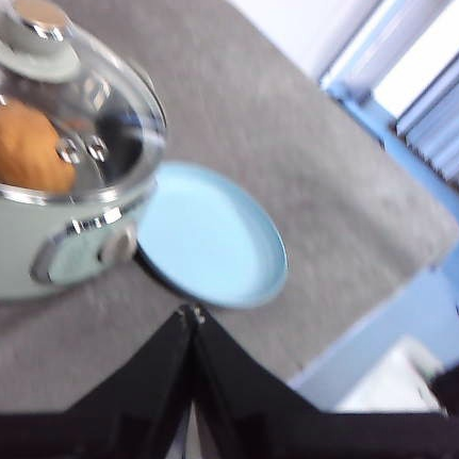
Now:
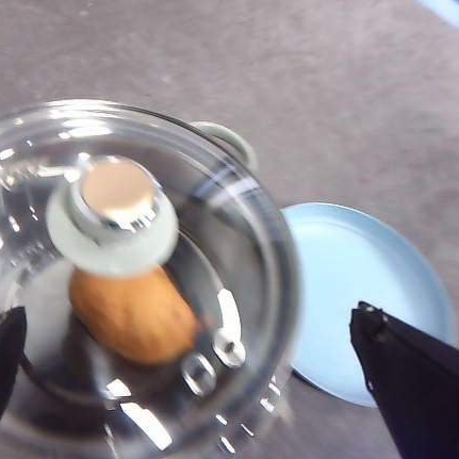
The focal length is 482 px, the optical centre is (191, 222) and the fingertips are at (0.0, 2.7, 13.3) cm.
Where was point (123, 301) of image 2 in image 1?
[17, 135]
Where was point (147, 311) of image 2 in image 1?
[36, 144]
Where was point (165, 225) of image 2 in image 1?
[69, 60]
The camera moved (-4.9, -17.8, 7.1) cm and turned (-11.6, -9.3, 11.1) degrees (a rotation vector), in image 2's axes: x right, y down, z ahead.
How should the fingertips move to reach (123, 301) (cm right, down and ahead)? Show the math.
Match in image 1: (17, 135)
Lens distortion: small
Corrected for the turn = (17, 135) rotated by (11.6, 9.3, -11.1) degrees = (72, 65)
Shift in y = 65 - 301 = -236 px
Pixels from centre = 65 - 222 = -157 px
Depth = (focal length * move down - pixels from centre * move ahead) / shift = (482 * (-17.8) - (-157) * 7.1) / (-236) = (-8579.6 - (-1114.7)) / (-236) = -7464.9 / (-236) = 31.6 cm
Right of the camera = (x - centre x) * depth / focal length = (123 - 191) * 31.6 / 482 = -4.5 cm
Down from the camera = (y - centre y) * depth / focal length = (301 - 222) * 31.6 / 482 = 5.2 cm
Offset = (right, down, depth) - fingertips = (-4.5, 5.2, 31.6) - (0.0, 2.7, 13.3) = (-4.5, 2.5, 18.3) cm
Is that point where the fingertips would close? no
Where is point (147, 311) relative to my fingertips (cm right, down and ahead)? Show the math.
Match in image 1: (36, 144)
Lens distortion: small
Corrected for the turn = (36, 144) rotated by (11.6, 9.3, -11.1) degrees = (92, 70)
Shift in y = 70 - 311 = -241 px
Pixels from centre = 70 - 222 = -152 px
Depth = (focal length * move down - pixels from centre * move ahead) / shift = (482 * (-17.8) - (-152) * 7.1) / (-241) = (-8579.6 - (-1079.2)) / (-241) = -7500.4 / (-241) = 31.1 cm
Right of the camera = (x - centre x) * depth / focal length = (147 - 191) * 31.1 / 482 = -2.8 cm
Down from the camera = (y - centre y) * depth / focal length = (311 - 222) * 31.1 / 482 = 5.7 cm
Offset = (right, down, depth) - fingertips = (-2.8, 5.7, 31.1) - (0.0, 2.7, 13.3) = (-2.8, 3.0, 17.8) cm
Is that point where the fingertips would close? no
